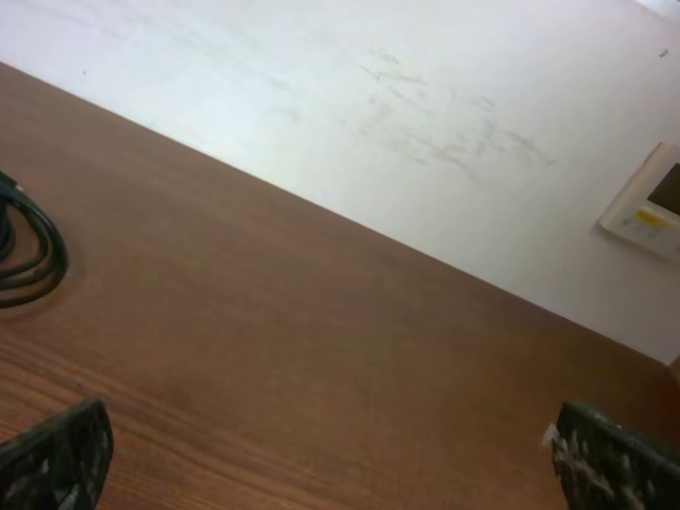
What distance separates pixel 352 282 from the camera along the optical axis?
501 mm

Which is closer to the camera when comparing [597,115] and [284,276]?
[284,276]

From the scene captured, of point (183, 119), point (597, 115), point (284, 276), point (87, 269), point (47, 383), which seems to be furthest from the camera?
point (183, 119)

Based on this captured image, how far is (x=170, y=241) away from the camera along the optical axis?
42.1 cm

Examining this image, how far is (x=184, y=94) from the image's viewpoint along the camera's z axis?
1.903 feet

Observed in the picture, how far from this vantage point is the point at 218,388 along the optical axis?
0.31 m

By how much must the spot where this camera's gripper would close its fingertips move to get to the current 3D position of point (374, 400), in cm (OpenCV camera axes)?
(2.9, 8.0, 26.8)

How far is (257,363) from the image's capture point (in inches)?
13.46

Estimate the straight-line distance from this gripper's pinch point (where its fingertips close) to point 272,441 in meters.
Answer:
0.22

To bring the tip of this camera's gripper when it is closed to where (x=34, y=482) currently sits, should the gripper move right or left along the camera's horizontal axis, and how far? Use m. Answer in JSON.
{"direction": "left", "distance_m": 0.046}

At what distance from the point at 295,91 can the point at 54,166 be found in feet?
0.92

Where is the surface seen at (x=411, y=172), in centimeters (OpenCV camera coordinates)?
(9.3, -10.8, 60.1)

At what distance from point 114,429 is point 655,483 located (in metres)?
0.26

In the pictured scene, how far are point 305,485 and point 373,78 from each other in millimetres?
451

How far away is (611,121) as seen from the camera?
0.55 m

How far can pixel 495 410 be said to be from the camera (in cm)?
42.0

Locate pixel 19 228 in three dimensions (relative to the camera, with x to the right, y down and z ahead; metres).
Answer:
(-0.248, -0.020, 0.350)

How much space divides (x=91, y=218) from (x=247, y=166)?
0.25 m

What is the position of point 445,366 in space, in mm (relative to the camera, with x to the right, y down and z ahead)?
(101, 107, 444)

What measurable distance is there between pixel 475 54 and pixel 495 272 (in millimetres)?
294

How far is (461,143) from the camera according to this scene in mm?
579

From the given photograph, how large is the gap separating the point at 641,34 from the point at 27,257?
63.7cm

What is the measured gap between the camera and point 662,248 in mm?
612

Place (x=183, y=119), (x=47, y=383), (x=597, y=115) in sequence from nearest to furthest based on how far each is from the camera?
(x=47, y=383), (x=597, y=115), (x=183, y=119)

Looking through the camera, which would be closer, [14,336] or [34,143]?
[14,336]

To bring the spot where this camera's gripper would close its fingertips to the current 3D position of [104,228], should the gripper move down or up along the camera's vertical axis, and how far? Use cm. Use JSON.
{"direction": "up", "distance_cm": 5.7}

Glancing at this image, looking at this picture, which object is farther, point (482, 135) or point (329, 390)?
point (482, 135)
